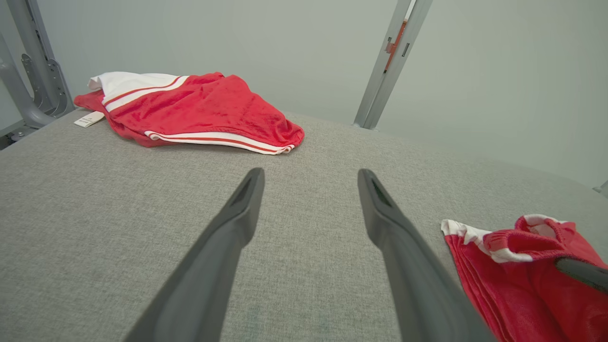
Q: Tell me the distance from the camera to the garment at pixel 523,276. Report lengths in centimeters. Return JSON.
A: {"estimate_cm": 19.2}
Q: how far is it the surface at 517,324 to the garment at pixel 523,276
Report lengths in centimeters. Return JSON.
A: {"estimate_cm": 4.0}
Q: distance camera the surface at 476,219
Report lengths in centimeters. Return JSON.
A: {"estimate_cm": 28.0}
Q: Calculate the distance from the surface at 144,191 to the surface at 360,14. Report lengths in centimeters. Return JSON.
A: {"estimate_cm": 61.8}
